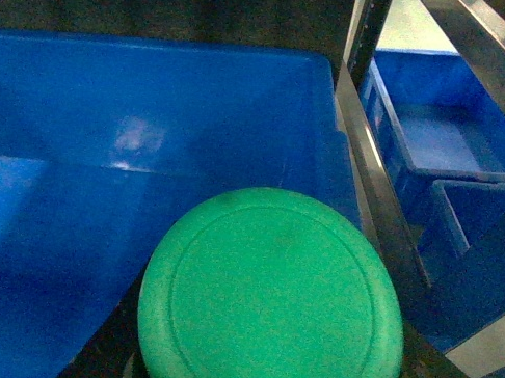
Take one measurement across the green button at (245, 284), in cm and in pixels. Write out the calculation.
True size ≈ 4.1 cm
Edges: (142, 284), (392, 284)
Size in the image = 392 − 142 = 250 px
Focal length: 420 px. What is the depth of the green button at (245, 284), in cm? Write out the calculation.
Distance = focal length × true size / size in the image = 420 × 4.1 / 250 = 6.9 cm
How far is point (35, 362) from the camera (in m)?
0.34
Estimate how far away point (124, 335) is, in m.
0.07
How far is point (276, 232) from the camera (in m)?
0.07
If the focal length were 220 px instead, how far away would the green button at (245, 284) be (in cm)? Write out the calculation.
Distance = focal length × true size / size in the image = 220 × 4.1 / 250 = 3.6 cm
